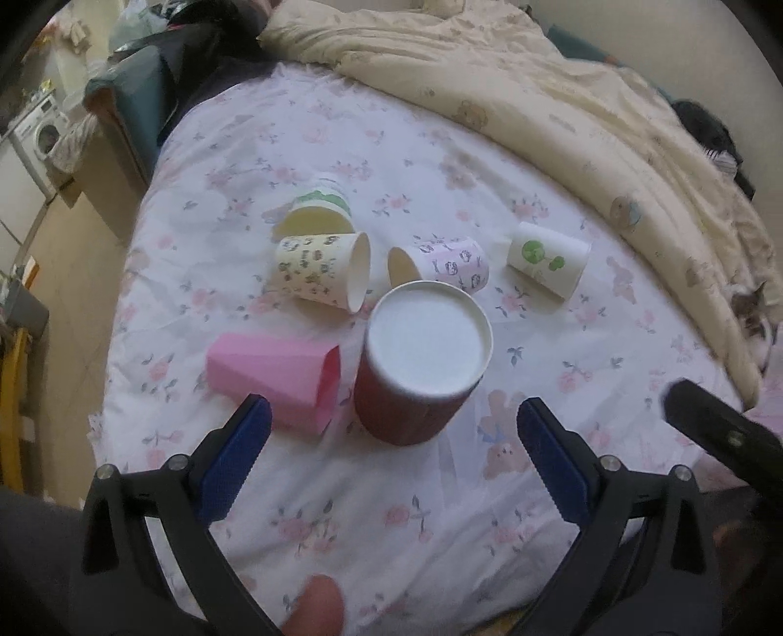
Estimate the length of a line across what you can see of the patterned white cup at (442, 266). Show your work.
True span ≈ 8.8 cm
Endpoints: (387, 266), (488, 266)
Span in the image = 488 - 387 = 101 px
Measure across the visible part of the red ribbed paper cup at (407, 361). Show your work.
True span ≈ 5.3 cm
Endpoints: (362, 352), (481, 376)
Span in the image = √((481 - 362)² + (376 - 352)²) = 121 px
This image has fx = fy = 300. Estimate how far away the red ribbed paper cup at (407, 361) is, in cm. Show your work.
Depth = focal length × true span / span in the image = 300 × 5.3 / 121 = 13.1 cm
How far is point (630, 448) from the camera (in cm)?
21.2
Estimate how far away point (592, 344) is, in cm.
27.1
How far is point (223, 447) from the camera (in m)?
0.074
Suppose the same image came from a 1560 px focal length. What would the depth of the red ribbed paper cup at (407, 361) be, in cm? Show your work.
Depth = focal length × true span / span in the image = 1560 × 5.3 / 121 = 68.3 cm
